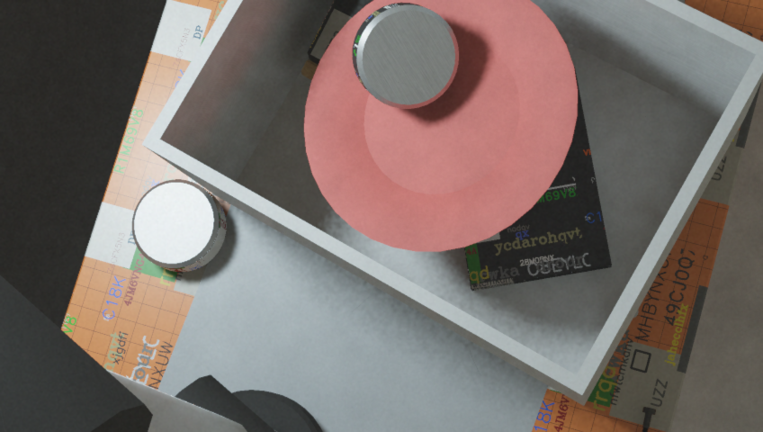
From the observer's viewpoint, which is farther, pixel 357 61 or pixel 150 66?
pixel 150 66

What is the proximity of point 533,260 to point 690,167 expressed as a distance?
0.550 ft

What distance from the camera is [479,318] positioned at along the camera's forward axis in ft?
4.04

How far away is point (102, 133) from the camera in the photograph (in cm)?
181.7

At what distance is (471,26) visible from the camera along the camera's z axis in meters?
1.13

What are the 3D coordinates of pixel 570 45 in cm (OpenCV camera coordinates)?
(17.8, -16.0, 126.2)

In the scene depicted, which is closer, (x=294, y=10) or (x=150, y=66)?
(x=294, y=10)

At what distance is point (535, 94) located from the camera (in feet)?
3.60

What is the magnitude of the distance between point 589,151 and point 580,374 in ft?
0.97

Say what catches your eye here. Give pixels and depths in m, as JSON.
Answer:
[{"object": "plate", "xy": [451, 140], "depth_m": 1.120}]

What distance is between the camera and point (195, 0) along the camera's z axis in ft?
4.37

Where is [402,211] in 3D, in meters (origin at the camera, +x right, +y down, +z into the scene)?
(0.018, -0.003, 1.115)

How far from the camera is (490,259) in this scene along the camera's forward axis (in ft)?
4.02

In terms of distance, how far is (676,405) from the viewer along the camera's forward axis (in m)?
1.20

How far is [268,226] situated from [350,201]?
0.17 metres

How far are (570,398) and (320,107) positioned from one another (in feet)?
1.12

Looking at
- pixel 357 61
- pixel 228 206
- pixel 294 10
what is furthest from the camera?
pixel 228 206

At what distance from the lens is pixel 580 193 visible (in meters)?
1.22
